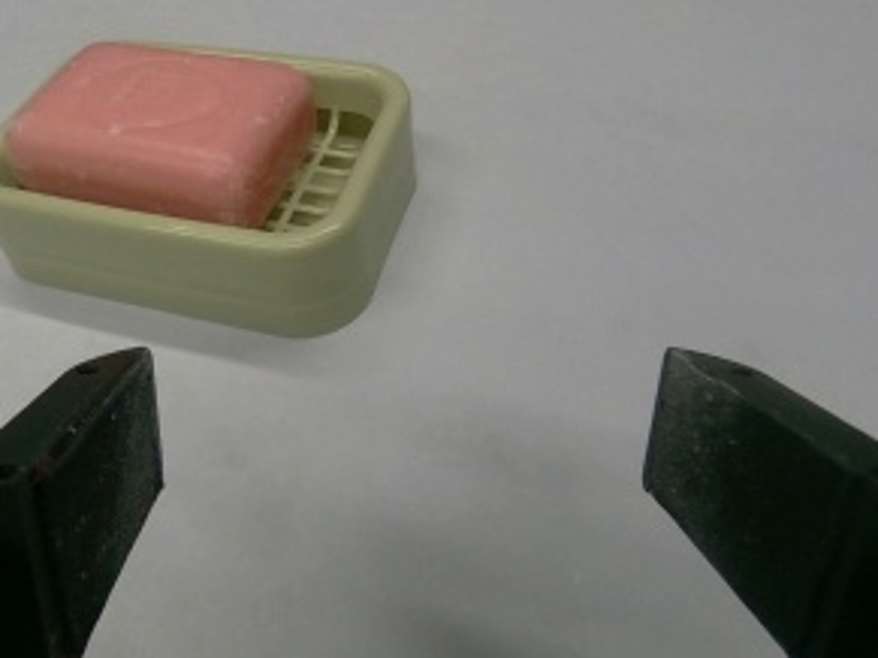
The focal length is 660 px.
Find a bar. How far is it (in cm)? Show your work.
Location: (161, 131)
Endpoints: (21, 107), (302, 151)
Span in the image = sqrt((302 - 21)^2 + (151 - 107)^2) = 284 px
Real span ≈ 8.0 cm
Depth = focal length * real span / span in the image = 660 * 8.0 / 284 = 18.6 cm
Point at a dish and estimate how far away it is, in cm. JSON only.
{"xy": [209, 273], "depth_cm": 17.4}
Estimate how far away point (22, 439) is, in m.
0.07
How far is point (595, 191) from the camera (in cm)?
20.9
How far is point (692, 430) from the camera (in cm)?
8.9
